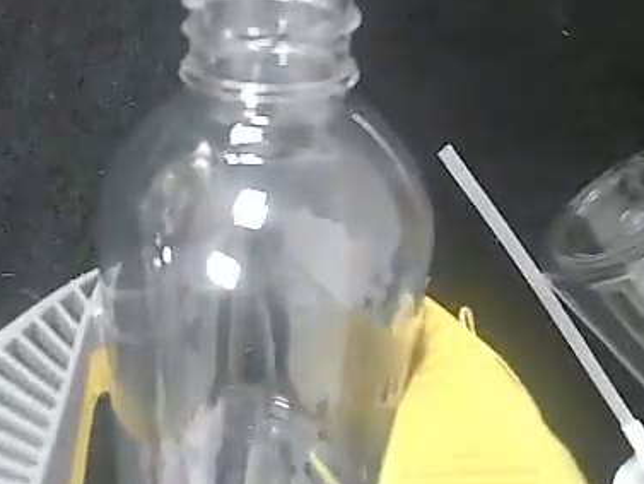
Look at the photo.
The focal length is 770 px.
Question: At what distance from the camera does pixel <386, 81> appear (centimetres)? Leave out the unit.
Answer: 17.2

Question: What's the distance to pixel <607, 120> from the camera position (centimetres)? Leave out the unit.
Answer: 18.0

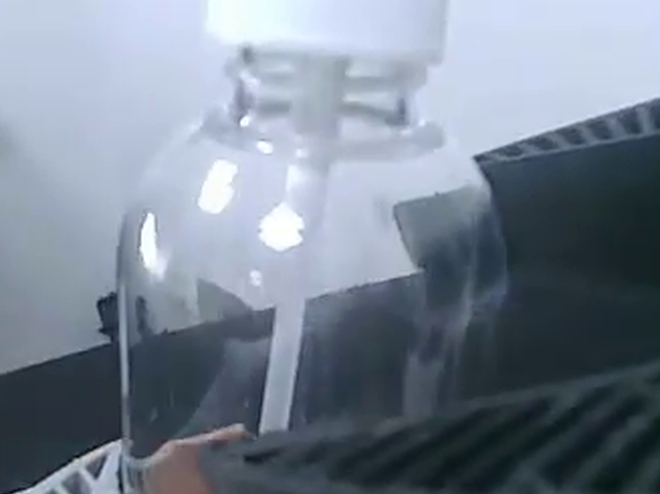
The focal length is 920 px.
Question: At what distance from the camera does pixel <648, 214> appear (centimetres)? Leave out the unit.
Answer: 14.5

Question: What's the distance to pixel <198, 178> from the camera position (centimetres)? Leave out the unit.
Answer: 11.5

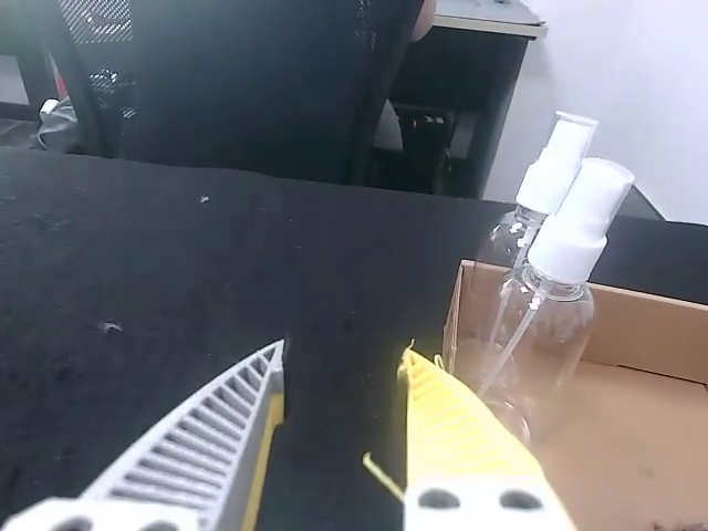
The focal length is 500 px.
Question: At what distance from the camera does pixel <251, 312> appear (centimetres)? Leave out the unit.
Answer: 30.5

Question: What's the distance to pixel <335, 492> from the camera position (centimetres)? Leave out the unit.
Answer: 22.2

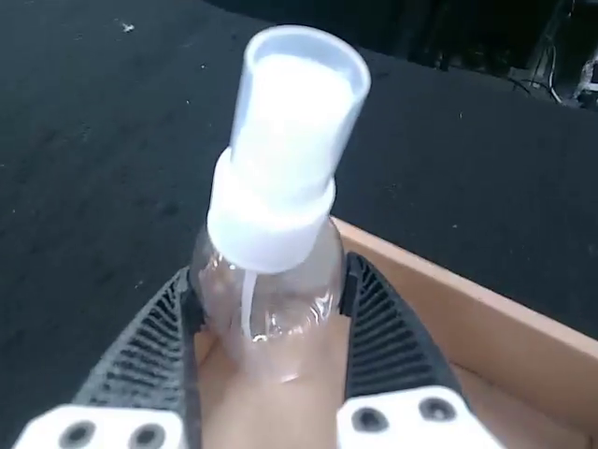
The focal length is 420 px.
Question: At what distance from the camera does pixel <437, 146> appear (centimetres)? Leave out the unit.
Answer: 24.7

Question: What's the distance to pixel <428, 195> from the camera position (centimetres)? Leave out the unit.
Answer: 22.8

